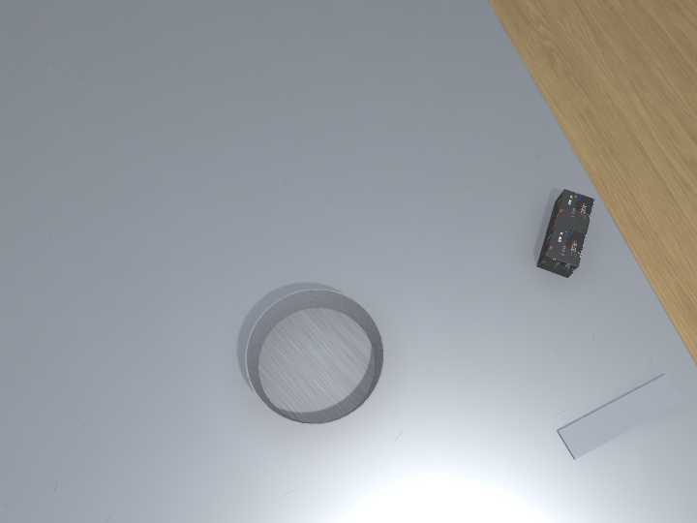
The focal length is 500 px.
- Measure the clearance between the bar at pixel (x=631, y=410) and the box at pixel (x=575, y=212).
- around 12.8 centimetres
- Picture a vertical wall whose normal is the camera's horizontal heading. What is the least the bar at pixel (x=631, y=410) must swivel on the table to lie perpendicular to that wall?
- around 63°
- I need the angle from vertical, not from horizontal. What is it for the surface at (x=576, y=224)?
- around 90°
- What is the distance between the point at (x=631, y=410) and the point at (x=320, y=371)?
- around 30.3 centimetres
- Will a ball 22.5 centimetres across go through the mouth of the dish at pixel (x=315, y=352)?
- no
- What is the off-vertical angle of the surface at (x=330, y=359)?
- around 90°
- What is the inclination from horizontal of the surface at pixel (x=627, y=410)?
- around 0°
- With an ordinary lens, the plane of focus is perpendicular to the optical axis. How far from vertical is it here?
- around 64°
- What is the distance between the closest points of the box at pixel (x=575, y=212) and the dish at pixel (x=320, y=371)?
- around 19.7 centimetres
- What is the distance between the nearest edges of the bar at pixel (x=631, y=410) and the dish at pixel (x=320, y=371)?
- around 17.7 centimetres
